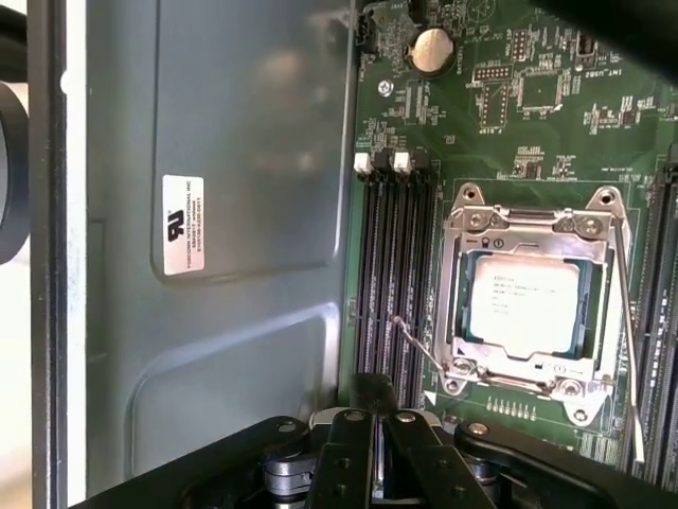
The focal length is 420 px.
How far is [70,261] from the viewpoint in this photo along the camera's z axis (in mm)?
93

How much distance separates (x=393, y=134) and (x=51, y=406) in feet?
0.58

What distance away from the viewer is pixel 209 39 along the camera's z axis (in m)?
0.13

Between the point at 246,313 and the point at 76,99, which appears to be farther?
the point at 246,313

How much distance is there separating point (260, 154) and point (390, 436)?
0.11m

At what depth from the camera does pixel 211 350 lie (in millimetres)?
149

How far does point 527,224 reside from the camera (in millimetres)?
181

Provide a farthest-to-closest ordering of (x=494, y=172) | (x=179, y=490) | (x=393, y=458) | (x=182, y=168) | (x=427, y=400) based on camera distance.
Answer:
(x=427, y=400) → (x=494, y=172) → (x=182, y=168) → (x=393, y=458) → (x=179, y=490)

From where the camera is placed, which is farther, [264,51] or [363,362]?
[363,362]

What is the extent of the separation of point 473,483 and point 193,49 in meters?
0.14

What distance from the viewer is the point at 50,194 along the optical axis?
92mm

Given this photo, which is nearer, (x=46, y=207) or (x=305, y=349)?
(x=46, y=207)

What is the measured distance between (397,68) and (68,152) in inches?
6.46

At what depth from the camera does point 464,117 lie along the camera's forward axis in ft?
0.64

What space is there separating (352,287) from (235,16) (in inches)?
5.36

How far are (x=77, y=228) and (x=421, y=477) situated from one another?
0.09 metres

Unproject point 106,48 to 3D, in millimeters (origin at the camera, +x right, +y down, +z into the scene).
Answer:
(-56, -51, 100)

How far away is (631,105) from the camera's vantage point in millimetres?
166

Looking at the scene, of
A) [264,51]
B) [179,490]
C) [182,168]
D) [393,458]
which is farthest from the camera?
[264,51]

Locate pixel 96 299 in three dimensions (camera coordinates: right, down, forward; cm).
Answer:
(-6.2, 1.0, 10.7)

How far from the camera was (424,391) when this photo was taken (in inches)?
8.35

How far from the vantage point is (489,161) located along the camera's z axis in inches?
7.55

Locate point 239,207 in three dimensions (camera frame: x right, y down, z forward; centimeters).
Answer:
(-3.6, -1.9, 15.3)
